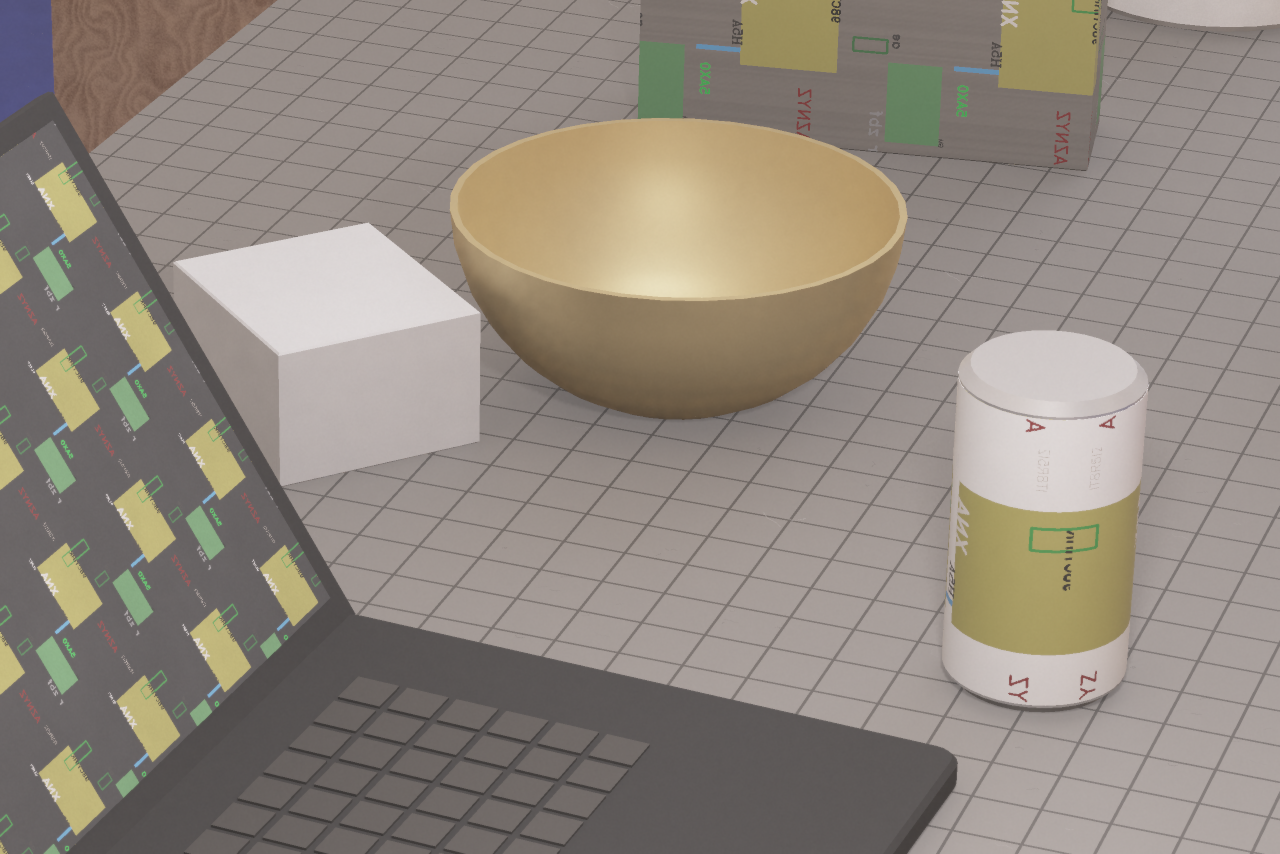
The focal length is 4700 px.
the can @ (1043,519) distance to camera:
162 centimetres
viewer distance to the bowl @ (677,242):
195 centimetres
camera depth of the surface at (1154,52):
223 centimetres
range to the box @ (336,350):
179 centimetres
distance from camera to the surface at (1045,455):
161 centimetres
